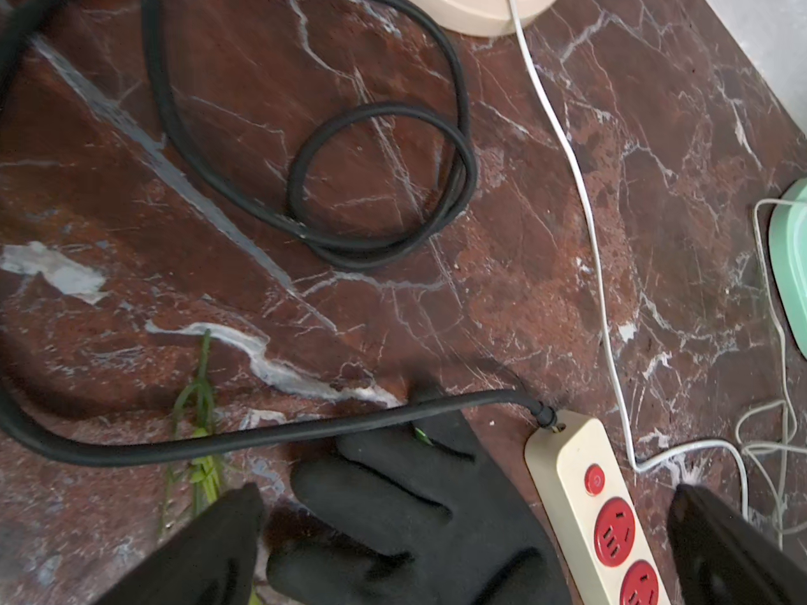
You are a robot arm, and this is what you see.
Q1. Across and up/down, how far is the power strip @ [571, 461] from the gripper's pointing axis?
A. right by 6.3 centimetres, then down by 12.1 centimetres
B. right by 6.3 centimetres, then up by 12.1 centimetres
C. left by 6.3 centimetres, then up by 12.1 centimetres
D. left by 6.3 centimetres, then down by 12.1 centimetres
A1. A

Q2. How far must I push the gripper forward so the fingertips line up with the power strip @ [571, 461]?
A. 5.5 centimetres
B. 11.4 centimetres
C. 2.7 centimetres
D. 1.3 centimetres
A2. B

